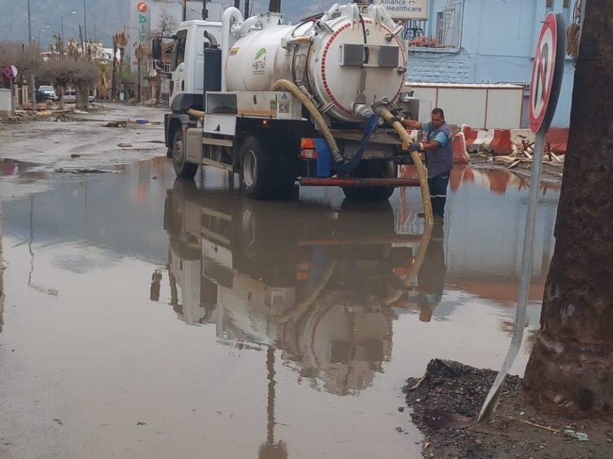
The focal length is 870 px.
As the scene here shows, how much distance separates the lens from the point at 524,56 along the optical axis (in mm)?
37132

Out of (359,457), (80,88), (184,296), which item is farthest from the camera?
(80,88)

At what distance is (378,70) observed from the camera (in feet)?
42.2

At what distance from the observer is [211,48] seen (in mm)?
16033

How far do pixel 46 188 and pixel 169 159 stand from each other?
7.31m

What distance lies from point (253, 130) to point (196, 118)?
3065 millimetres

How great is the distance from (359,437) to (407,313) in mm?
2775

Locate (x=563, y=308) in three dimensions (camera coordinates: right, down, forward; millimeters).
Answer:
(1411, 433, 4745)

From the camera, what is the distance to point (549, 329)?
4812 millimetres

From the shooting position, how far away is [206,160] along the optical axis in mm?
15760

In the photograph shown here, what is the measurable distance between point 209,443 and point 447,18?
35.8 m

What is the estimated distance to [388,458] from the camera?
4.46 m

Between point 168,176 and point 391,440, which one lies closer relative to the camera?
point 391,440

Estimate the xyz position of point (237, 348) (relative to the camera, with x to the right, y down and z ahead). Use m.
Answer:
(-0.49, 0.85, 6.18)

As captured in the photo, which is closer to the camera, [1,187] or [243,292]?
[243,292]

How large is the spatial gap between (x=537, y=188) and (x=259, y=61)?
9.93 meters

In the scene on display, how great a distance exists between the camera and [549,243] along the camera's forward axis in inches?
437

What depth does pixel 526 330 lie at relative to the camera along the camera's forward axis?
23.0 ft

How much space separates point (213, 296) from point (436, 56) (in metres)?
30.0

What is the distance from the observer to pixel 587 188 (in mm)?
4615

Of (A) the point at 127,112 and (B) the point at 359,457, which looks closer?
(B) the point at 359,457

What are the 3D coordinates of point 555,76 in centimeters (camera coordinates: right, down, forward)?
(125, -77, 435)

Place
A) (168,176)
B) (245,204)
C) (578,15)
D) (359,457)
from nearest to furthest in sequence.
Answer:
(359,457) < (578,15) < (245,204) < (168,176)
